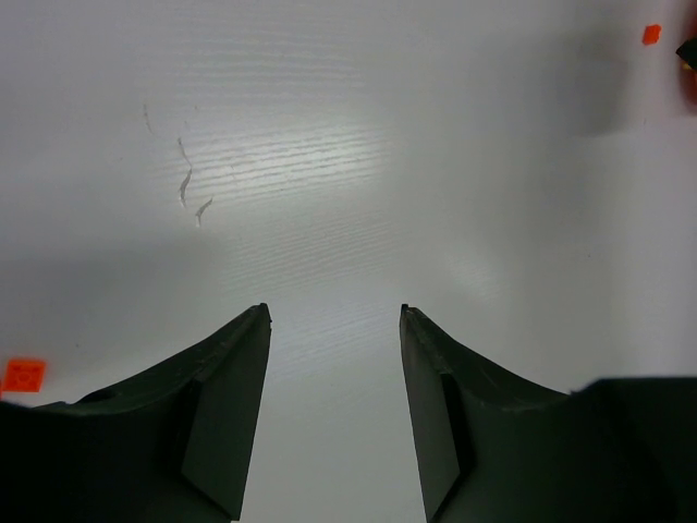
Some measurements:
[INFO] point (x=626, y=172) ↔ point (x=65, y=239) distance (millimetres): 509
[INFO] nearer to lens (point (x=532, y=171) / point (x=206, y=76)): point (x=206, y=76)
[INFO] straight-line distance point (x=206, y=76) to point (x=651, y=281) (millimetres): 556
[INFO] point (x=305, y=363) to point (x=184, y=227) straight line (millimetres): 127
[INFO] point (x=65, y=239) range from camera (millimetres): 220
